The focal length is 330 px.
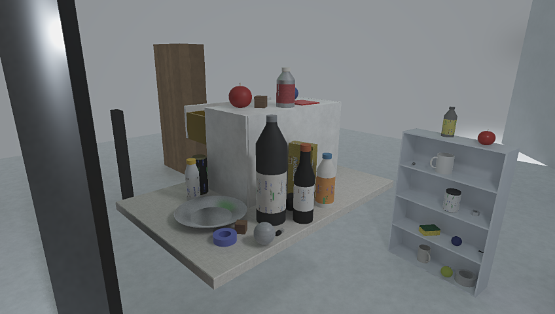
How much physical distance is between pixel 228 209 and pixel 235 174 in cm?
11.3

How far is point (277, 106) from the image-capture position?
1141mm

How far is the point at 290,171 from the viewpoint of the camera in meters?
1.118

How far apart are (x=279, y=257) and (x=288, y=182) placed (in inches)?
47.20

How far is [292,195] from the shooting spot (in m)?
1.015

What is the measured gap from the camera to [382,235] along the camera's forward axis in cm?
247.1

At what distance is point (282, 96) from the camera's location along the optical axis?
3.658 feet

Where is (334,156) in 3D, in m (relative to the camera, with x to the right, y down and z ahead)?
(0.232, -0.004, 1.335)

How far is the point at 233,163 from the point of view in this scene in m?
1.055

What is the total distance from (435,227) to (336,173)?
3.560ft

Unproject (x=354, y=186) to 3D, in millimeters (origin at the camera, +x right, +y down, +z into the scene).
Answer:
(288, 112, 1234)

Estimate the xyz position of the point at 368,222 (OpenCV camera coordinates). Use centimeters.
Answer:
(73.1, 53.0, 265.4)

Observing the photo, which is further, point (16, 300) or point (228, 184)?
point (16, 300)

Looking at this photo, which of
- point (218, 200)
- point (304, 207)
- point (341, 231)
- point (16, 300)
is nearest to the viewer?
point (304, 207)

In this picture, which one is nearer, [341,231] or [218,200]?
[218,200]

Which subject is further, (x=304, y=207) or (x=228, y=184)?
(x=228, y=184)

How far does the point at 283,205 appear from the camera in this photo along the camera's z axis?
94.0 centimetres

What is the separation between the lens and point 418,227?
7.057ft

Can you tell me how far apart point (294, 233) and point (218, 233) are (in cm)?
20.7

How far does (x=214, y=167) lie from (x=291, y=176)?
26.7 cm

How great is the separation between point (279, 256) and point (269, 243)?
1429 mm

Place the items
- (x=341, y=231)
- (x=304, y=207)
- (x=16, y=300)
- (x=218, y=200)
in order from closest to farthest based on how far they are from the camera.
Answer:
(x=304, y=207) → (x=218, y=200) → (x=16, y=300) → (x=341, y=231)

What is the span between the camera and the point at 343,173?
54.25 inches
